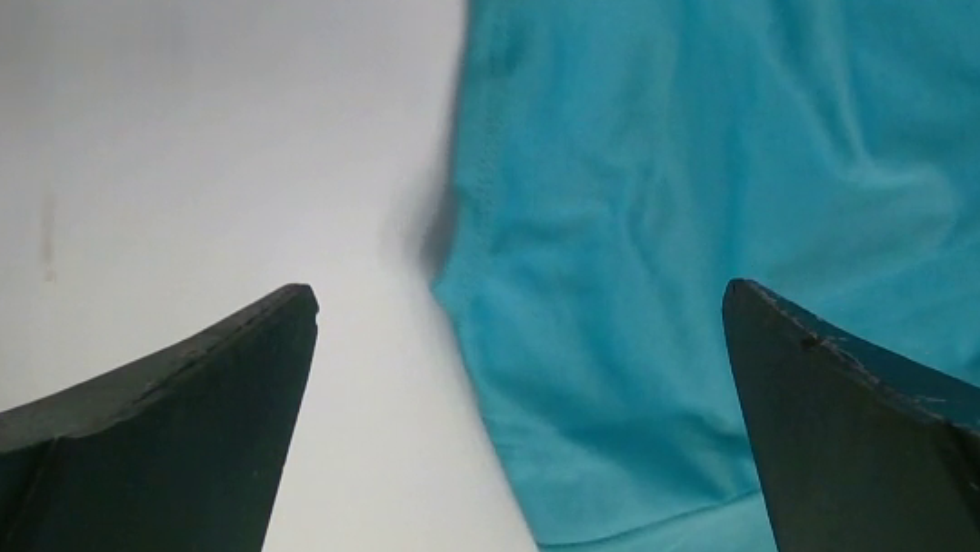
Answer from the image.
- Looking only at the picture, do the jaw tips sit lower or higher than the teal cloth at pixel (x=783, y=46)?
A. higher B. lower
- B.
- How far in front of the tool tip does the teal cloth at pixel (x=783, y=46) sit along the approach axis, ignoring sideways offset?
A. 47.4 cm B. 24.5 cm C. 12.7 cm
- C.
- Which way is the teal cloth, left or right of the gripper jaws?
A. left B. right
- B.
